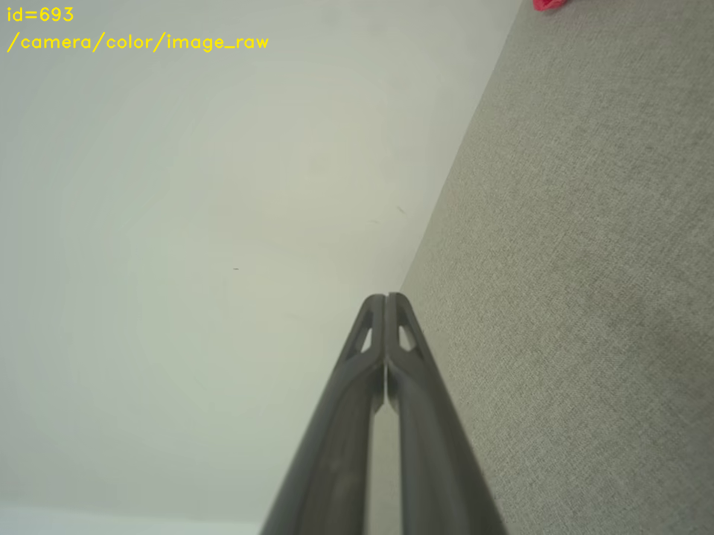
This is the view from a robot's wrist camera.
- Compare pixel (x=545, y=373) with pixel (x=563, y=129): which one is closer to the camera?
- Pixel (x=545, y=373).
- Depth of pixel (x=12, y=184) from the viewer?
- 47.3 cm.
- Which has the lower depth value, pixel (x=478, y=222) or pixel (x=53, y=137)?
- Pixel (x=478, y=222).
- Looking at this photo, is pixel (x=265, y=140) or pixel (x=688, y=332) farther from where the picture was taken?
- Pixel (x=265, y=140).
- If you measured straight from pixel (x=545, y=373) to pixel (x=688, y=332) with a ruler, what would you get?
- 7.6 cm.
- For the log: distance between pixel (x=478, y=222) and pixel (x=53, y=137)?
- 49.0 cm.
